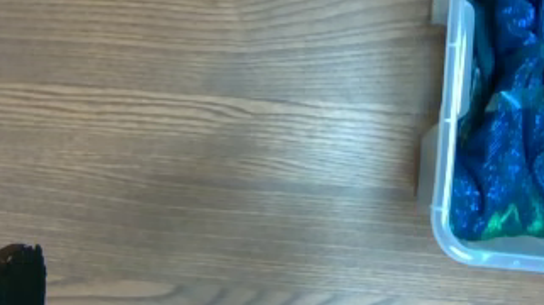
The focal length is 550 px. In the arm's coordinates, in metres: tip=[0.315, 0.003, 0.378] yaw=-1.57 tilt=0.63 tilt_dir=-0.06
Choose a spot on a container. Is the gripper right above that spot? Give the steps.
Container: at (449, 117)
Where the gripper would land: (286, 197)
Error right in the image: about 0.104 m
Error up in the image: about 0.056 m
Image right, in the arm's axes = (cos(yaw), sin(yaw)) = (cos(-1.57), sin(-1.57)) = (0.001, -1.000)
Image up, in the arm's axes = (-sin(yaw), cos(yaw)) = (1.000, 0.001)
Move = error right * image right + error up * image up = 0.104 * (0.001, -1.000) + 0.056 * (1.000, 0.001) = (0.056, -0.104) m
Target = tip + move = (0.315, 0.003) + (0.056, -0.104) = (0.371, -0.101) m
Length of the move = sqrt(0.056^2 + (-0.104)^2) = 0.118 m
Lined up (within 0.02 m)? 0.118 >= 0.02, so no
